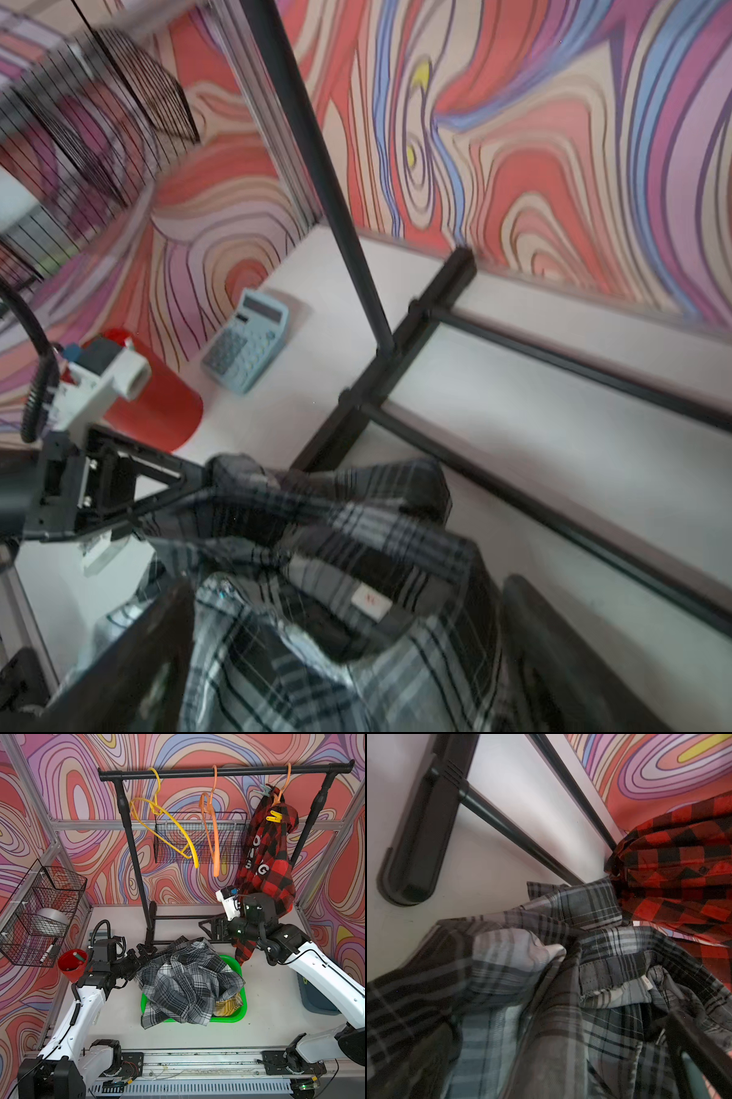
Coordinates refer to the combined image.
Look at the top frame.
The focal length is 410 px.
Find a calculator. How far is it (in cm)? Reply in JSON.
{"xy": [247, 338], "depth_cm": 65.1}
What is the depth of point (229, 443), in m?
0.58
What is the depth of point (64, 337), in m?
0.61
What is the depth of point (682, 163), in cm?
39.9
